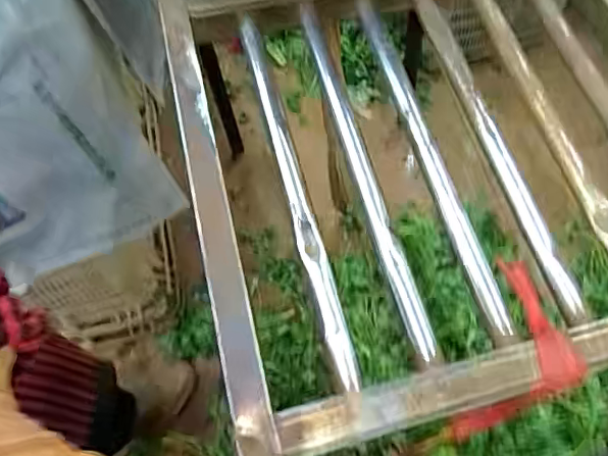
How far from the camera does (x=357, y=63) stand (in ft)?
4.885

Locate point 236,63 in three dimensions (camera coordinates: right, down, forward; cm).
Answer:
(-15.4, -38.6, 141.4)

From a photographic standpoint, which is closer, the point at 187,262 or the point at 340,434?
the point at 340,434

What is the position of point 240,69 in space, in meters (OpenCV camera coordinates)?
(-0.145, -0.372, 1.417)

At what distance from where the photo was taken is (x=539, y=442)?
0.696m

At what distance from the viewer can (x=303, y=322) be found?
1229 millimetres

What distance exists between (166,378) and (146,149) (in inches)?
22.16

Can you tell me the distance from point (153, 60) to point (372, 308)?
2.076 feet

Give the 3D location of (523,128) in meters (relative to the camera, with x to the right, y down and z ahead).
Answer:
(0.515, -0.234, 1.316)

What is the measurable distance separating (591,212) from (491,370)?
0.549 ft

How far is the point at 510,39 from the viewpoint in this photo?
60.8cm

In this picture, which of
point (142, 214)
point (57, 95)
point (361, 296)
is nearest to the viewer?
point (57, 95)

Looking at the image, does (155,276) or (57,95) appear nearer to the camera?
(57,95)

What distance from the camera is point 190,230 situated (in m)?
1.312

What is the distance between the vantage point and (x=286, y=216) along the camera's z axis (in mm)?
1383

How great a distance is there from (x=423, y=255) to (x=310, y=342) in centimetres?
29.8

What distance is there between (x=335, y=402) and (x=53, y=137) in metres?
0.548

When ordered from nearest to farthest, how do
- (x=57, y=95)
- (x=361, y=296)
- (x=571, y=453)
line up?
1. (x=571, y=453)
2. (x=57, y=95)
3. (x=361, y=296)

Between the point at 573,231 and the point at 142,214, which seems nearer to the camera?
the point at 142,214

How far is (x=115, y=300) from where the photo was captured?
44.78 inches

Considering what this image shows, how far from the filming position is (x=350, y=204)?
4.112 feet

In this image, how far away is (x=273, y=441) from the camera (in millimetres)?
373

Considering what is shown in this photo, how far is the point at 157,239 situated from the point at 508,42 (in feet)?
2.763
